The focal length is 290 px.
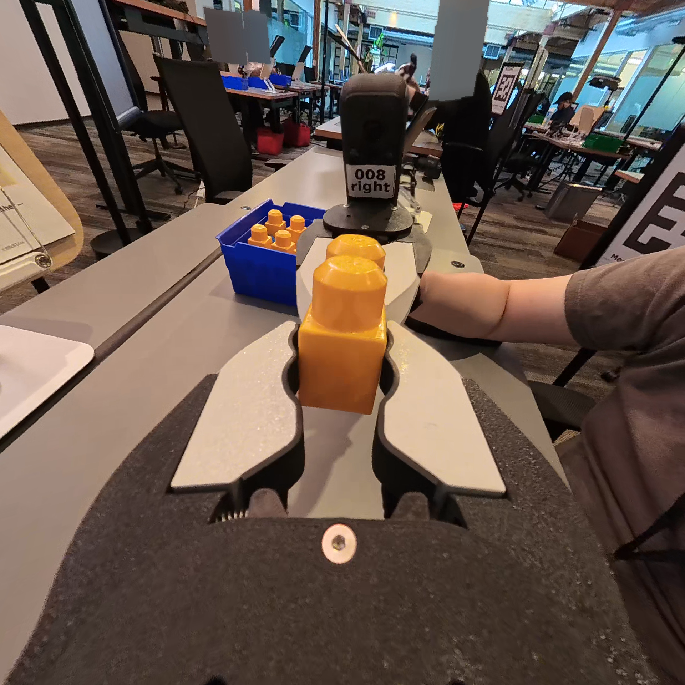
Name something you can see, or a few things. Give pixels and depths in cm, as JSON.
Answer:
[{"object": "grey table", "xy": [156, 333], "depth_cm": 41.1}, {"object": "blue bin", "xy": [259, 270], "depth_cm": 46.0}, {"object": "white base plate", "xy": [33, 370], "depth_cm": 33.6}]

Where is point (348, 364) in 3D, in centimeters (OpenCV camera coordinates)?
(0.2, 0.8, 10.6)

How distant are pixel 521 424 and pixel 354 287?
390mm

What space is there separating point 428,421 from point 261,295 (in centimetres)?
46.3

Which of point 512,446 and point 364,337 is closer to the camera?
point 512,446

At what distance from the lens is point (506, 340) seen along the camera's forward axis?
1.490ft

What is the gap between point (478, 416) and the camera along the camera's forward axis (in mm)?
80

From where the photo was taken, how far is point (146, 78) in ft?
15.92

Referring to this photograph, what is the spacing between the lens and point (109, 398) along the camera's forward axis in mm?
328

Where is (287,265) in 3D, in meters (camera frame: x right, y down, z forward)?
(-0.085, -0.118, 0.441)

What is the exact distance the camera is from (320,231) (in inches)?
8.89

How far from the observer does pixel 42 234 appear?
280 millimetres

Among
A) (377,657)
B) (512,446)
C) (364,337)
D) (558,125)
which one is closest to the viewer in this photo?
(377,657)

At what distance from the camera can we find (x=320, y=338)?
10.2 centimetres

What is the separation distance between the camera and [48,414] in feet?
1.00

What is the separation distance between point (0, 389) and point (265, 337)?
1.322ft

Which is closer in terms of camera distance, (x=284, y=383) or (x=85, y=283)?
(x=284, y=383)

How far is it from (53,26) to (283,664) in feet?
19.50
